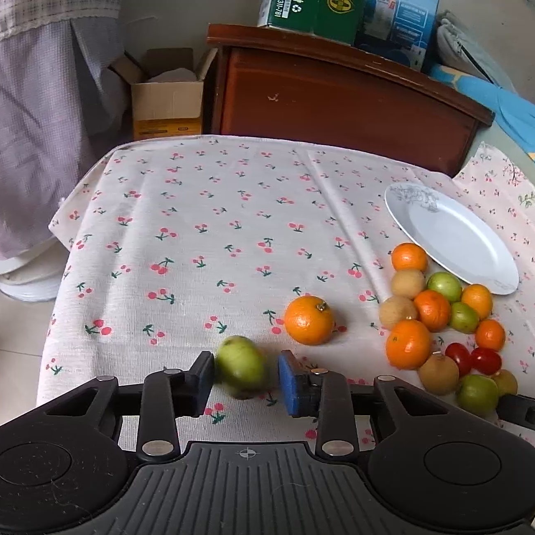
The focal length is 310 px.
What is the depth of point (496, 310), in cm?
23.6
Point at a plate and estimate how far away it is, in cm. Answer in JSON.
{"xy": [438, 223], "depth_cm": 32.4}
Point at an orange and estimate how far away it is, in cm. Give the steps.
Position in the image: (308, 318)
Edges: (283, 320), (333, 320)
Size in the image = 333 - 283 = 50 px
Real size ~ 3.0 cm
Depth = focal length * real size / size in the image = 310 * 3.0 / 50 = 18.6 cm
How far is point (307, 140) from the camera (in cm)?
40.8
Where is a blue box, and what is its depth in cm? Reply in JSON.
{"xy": [397, 40], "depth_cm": 42.9}
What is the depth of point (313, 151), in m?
0.404
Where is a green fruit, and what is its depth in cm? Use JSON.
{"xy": [441, 281], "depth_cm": 21.9}
